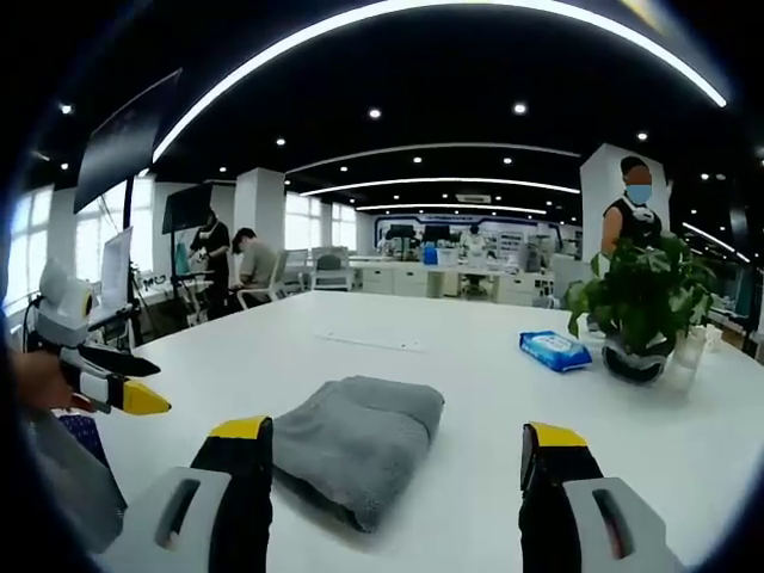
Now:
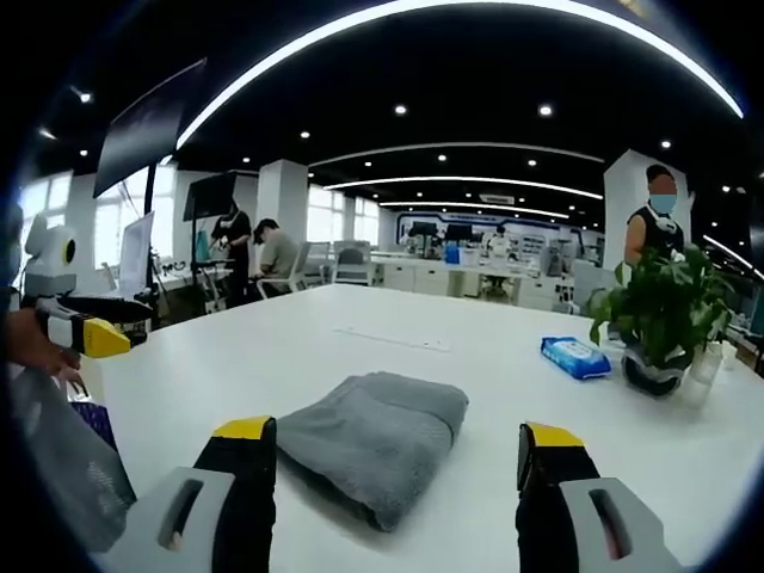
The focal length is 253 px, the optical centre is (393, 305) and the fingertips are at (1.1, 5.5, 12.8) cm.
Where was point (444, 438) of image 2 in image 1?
[421, 438]
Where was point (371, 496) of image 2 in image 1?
[350, 497]
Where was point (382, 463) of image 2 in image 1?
[360, 465]
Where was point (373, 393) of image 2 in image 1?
[349, 397]
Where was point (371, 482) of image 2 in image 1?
[350, 484]
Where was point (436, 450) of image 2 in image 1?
[412, 450]
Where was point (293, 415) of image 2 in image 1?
[276, 420]
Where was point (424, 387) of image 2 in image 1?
[399, 388]
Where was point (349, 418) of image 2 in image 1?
[326, 422]
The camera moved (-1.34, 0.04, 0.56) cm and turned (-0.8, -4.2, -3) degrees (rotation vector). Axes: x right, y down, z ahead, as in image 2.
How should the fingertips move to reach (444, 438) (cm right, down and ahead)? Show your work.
Same point in image 1: (421, 438)
Lens distortion: too large to triangulate
Estimated depth: about 21.7 cm
Right of the camera: about 5.0 cm
Down from the camera: about 12.9 cm
Offset = (right, down, depth) - fingertips = (5.0, 12.9, 21.7) - (1.1, 5.5, 12.8) = (3.9, 7.4, 8.9) cm
Would closing now pinch that exact spot? no
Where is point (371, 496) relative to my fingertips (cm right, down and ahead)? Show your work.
Same point in image 1: (350, 497)
Lens distortion: too large to triangulate
Estimated depth: about 14.7 cm
Right of the camera: about -1.6 cm
Down from the camera: about 14.0 cm
Offset = (right, down, depth) - fingertips = (-1.6, 14.0, 14.7) - (1.1, 5.5, 12.8) = (-2.7, 8.5, 1.9) cm
Would closing now pinch that exact spot? no
